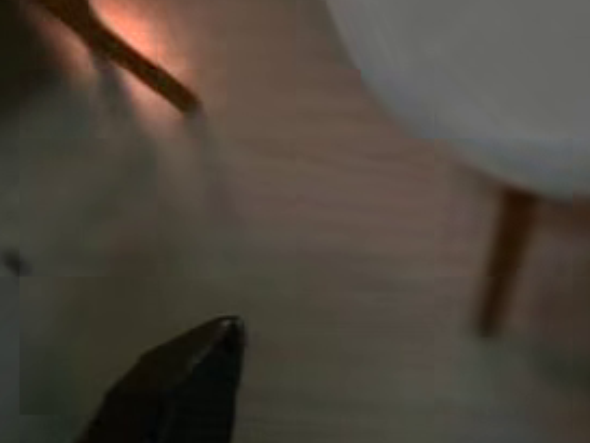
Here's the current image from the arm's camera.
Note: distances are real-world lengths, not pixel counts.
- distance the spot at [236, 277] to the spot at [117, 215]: 6.0 inches
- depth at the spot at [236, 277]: 34.5 inches
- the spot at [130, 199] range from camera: 37.2 inches
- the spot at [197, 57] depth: 39.6 inches
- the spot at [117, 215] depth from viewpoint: 37.1 inches
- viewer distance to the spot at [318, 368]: 32.9 inches
